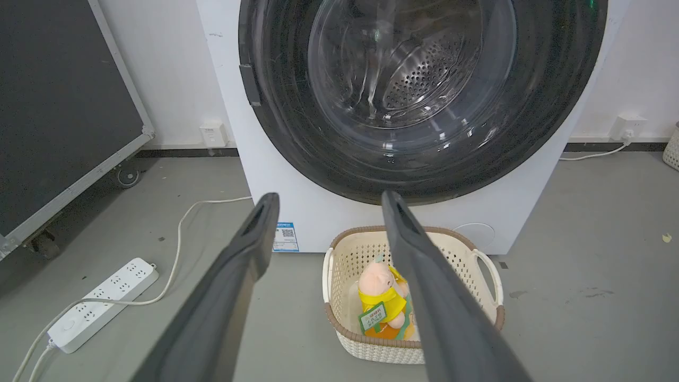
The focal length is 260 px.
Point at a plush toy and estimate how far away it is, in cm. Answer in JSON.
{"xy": [383, 285], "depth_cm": 46.9}
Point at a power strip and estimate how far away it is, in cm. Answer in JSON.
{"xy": [88, 316], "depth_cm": 57.6}
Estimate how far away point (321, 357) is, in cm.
51.0
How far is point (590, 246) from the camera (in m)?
0.677
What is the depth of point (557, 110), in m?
0.367
